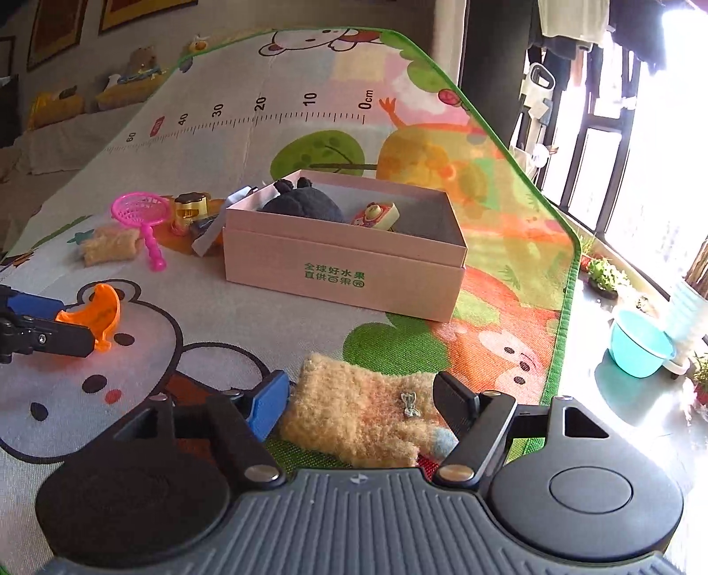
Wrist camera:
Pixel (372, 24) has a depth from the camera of 1.010 metres.
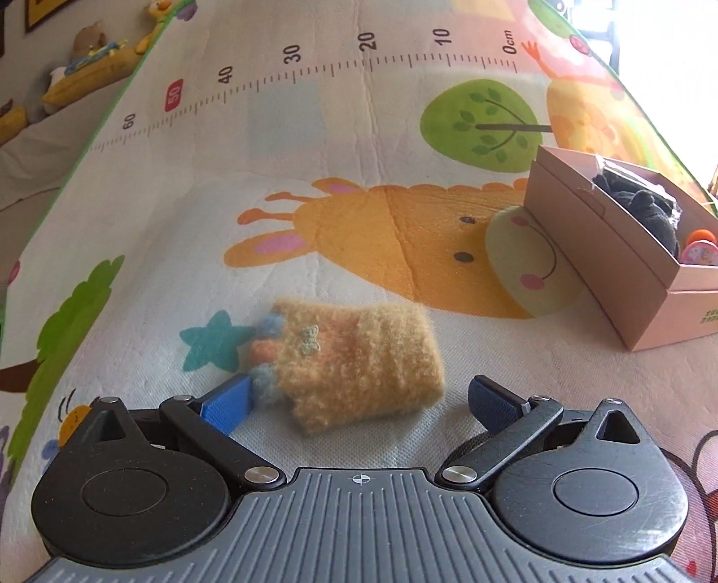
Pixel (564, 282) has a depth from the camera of 0.216 metres.
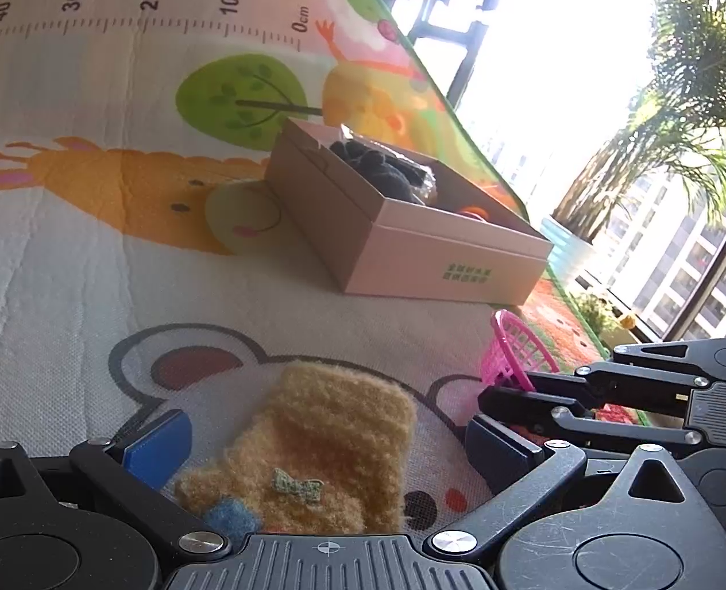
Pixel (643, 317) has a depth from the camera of 1.835 metres.
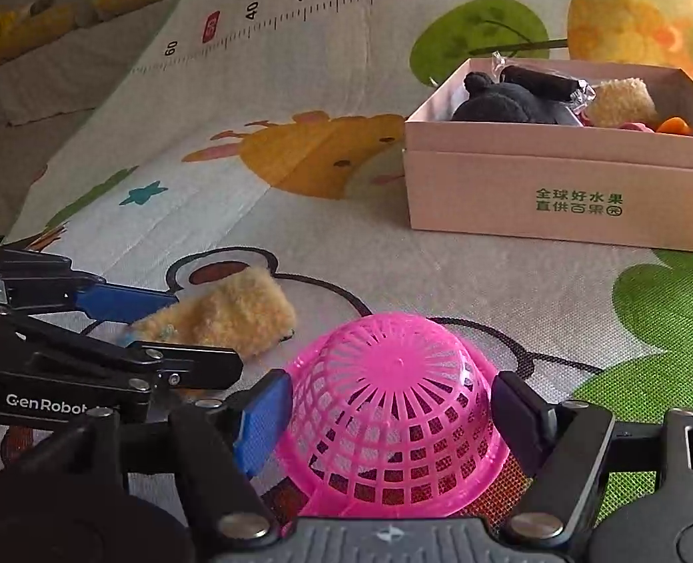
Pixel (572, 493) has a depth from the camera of 0.062 metres.
